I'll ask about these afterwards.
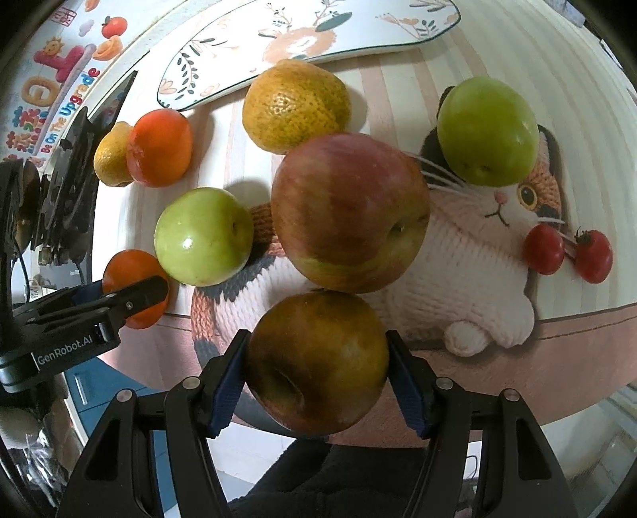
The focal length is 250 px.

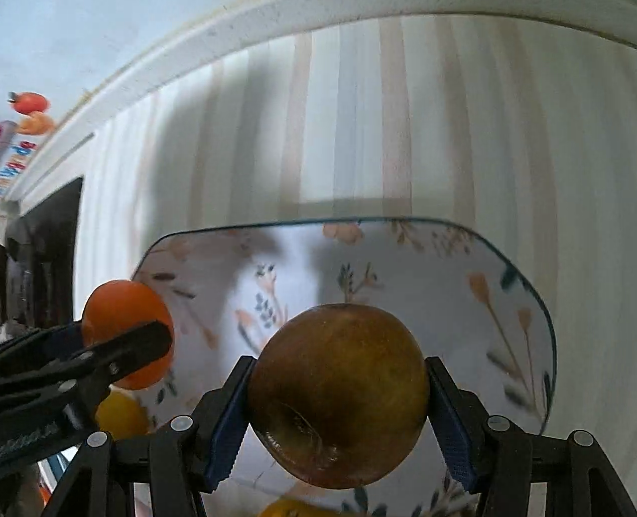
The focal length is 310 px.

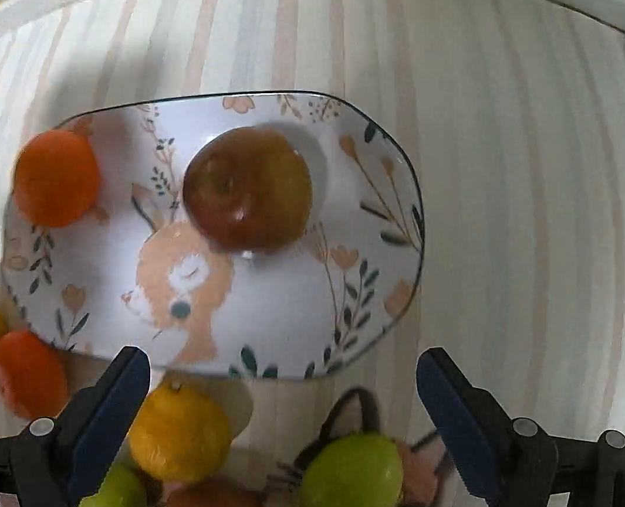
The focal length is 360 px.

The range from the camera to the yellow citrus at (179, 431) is 15.6 cm.
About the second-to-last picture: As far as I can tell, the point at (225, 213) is 20.3 cm from the camera.
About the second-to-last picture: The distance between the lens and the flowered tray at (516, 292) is 11.2 cm.
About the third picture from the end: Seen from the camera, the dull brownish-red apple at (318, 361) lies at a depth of 8.2 cm.
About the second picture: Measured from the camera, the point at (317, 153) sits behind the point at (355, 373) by 9.8 cm.
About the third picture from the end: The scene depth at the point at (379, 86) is 12.5 cm.
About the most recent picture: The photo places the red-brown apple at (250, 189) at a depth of 15.3 cm.
